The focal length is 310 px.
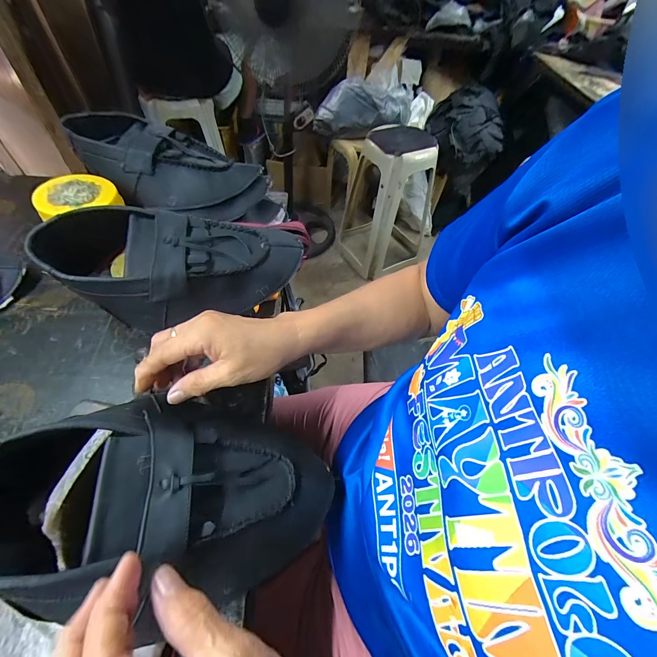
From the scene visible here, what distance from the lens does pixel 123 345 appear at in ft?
1.272

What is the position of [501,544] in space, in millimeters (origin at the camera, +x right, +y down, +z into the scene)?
(88, 110, 160)

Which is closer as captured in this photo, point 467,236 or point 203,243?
point 467,236

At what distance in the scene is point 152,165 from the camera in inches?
17.61

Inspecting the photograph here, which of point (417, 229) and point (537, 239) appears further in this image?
point (417, 229)

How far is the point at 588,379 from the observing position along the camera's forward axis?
147 millimetres

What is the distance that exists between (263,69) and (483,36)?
90.3cm

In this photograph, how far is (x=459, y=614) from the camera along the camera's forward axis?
0.562ft

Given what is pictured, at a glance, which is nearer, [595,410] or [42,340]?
[595,410]

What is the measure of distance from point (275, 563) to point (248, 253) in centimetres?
31.0

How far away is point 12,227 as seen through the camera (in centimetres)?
51.1

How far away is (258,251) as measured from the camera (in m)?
0.372

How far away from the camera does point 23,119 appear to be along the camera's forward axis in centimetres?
125.5

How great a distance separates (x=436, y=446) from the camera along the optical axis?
8.40 inches

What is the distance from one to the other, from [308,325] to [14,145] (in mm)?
2000

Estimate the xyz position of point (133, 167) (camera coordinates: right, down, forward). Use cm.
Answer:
(-27.7, -22.9, 44.6)

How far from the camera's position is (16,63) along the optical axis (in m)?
0.922

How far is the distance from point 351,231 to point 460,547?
5.301 feet

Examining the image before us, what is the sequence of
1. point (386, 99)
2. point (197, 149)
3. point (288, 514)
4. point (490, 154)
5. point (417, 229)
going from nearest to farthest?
point (288, 514) < point (197, 149) < point (386, 99) < point (490, 154) < point (417, 229)

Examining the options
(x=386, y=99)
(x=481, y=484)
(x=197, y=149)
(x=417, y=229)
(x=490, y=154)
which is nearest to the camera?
(x=481, y=484)

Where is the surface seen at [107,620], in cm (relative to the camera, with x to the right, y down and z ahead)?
(-9.9, 13.1, 14.1)

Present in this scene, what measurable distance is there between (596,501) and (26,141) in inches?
82.77

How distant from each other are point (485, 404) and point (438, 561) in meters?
0.098
